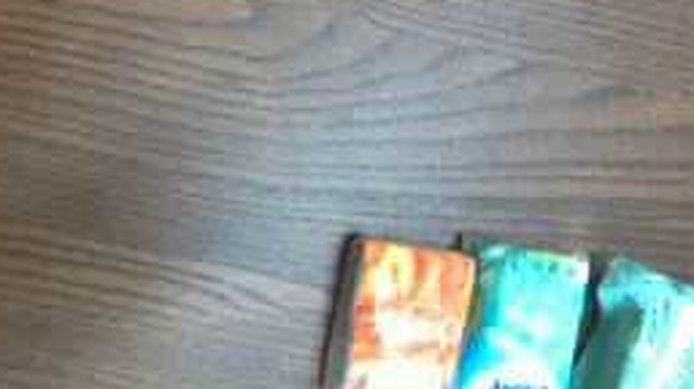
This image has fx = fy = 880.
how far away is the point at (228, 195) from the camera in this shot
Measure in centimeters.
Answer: Approximately 40.3 cm
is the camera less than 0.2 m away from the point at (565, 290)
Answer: No
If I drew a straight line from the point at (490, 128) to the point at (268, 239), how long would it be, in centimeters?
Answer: Approximately 11.6 cm
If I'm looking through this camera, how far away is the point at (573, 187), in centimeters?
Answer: Approximately 43.9 cm
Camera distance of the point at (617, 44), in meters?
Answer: Approximately 0.442 m
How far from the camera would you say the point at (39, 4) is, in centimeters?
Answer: Approximately 38.0 cm
